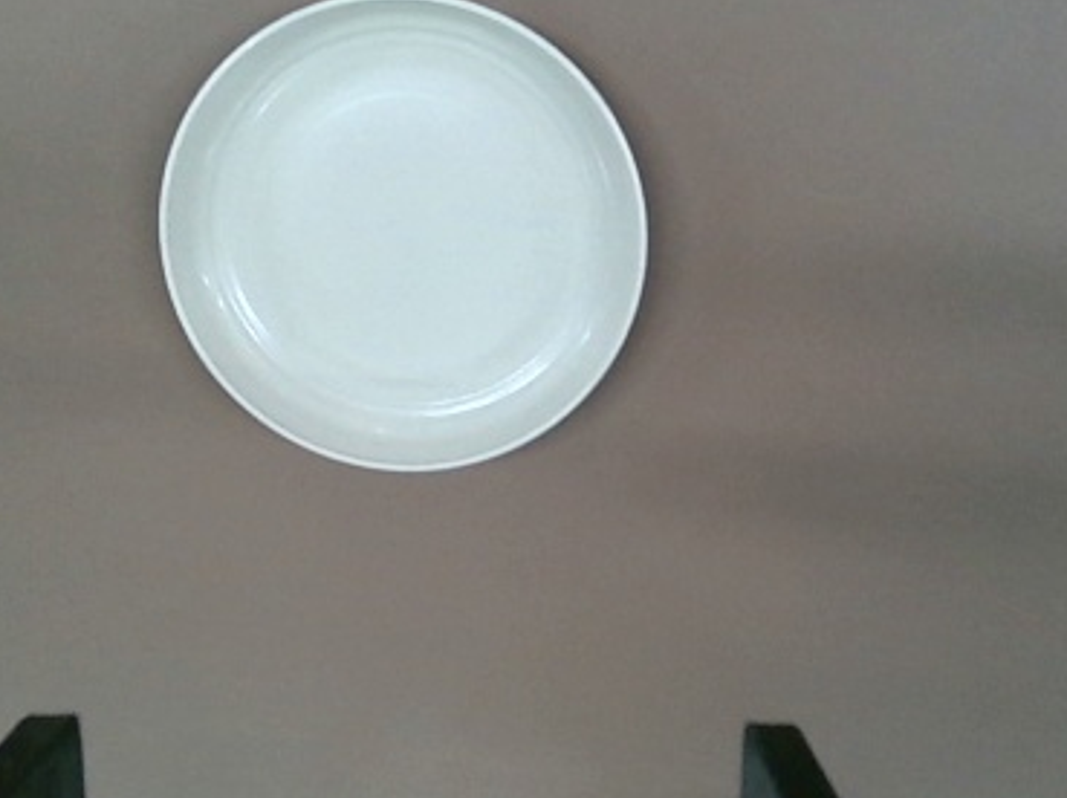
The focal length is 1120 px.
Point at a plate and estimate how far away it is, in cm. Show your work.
Pixel: (409, 235)
Edges: (160, 231), (646, 231)
Apparent size = 646 - 160 = 486 px
Physical size ≈ 19.7 cm
Distance = focal length · physical size / apparent size = 1120 · 19.7 / 486 = 45.4 cm
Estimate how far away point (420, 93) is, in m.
0.453
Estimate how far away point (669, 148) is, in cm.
45.9
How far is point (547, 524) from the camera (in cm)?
51.5
